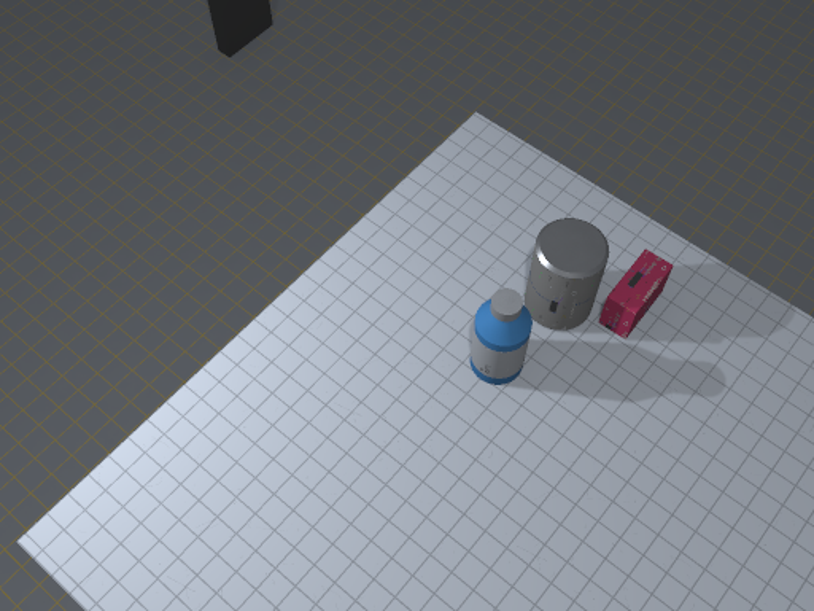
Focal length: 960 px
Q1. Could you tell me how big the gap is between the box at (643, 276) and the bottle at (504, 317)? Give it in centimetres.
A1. 9 cm

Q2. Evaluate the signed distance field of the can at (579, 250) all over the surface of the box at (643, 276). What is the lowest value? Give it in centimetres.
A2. 1 cm

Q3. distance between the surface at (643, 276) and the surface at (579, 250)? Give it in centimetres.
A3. 9 cm

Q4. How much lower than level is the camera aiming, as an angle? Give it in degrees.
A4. 59°

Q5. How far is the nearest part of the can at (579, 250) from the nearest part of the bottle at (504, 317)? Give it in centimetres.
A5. 4 cm

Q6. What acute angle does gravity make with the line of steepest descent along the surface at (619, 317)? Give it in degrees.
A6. 0°

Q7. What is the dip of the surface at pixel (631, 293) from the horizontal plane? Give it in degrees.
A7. 0°

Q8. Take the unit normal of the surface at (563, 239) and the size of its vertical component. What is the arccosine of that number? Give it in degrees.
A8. 0°

